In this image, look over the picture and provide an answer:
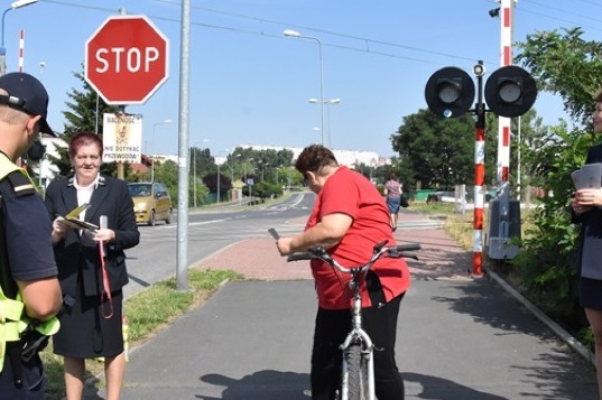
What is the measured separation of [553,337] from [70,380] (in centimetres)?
438

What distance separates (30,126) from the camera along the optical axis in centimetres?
262

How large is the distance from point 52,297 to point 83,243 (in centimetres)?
251

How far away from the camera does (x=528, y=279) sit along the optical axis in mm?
7984

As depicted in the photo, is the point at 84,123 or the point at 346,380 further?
the point at 84,123

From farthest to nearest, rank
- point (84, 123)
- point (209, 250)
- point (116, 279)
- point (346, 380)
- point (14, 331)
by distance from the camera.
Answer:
point (84, 123) > point (209, 250) > point (116, 279) > point (346, 380) > point (14, 331)

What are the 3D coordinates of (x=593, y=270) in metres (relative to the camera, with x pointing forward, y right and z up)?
(4.13, 1.55, -0.37)

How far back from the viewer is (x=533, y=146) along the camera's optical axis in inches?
327

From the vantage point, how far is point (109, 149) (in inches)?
403

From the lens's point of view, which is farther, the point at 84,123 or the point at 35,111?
the point at 84,123

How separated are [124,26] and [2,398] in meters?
8.12

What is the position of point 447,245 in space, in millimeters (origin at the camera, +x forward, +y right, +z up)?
(17163, 3221, -1009)

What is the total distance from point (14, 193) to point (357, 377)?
217cm

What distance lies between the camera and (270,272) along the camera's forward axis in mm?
12625

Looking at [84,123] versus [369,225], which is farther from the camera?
[84,123]

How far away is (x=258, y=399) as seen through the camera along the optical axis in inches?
216

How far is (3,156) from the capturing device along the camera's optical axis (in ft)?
8.15

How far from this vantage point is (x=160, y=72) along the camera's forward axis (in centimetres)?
976

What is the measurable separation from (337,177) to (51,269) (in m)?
2.09

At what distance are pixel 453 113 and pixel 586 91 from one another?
3.50m

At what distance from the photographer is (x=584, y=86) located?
7.55 meters

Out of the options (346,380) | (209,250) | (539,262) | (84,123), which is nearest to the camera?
(346,380)

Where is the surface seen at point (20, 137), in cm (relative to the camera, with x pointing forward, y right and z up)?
(260, -91, 20)
